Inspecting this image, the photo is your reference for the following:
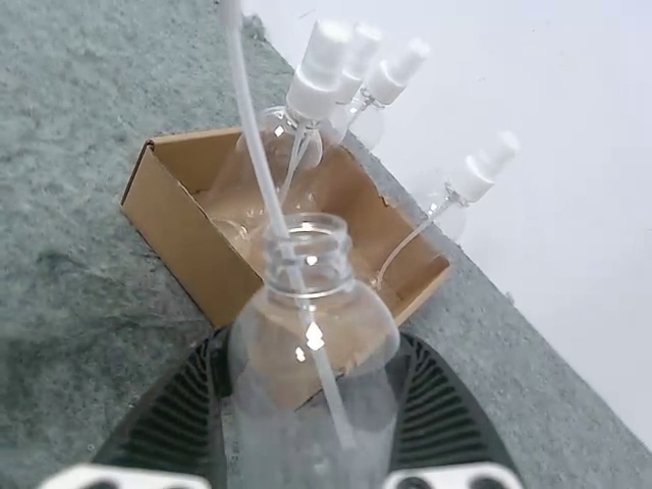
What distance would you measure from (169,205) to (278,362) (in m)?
0.148

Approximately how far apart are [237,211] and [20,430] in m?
0.162

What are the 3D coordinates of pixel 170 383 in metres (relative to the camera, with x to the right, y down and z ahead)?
(-0.035, 0.030, 0.099)

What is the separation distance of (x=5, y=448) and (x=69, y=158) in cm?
16.0

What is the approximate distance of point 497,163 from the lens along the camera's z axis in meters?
0.252

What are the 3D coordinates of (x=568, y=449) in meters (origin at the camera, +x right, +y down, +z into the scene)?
(0.180, 0.158, 0.356)

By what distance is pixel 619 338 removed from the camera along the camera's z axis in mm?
412

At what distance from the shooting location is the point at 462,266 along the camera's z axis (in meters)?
0.445

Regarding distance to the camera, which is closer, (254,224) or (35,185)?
(35,185)

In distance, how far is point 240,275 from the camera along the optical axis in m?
0.223

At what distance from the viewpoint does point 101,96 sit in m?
0.310

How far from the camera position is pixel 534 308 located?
446mm

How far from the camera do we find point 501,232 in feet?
1.458

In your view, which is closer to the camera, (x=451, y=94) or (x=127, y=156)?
(x=127, y=156)

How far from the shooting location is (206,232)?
226mm

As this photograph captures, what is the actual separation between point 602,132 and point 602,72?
0.047 m

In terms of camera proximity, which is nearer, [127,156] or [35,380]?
[35,380]

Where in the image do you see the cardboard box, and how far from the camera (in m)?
[184,225], 0.232 m

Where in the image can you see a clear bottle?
(311, 330)
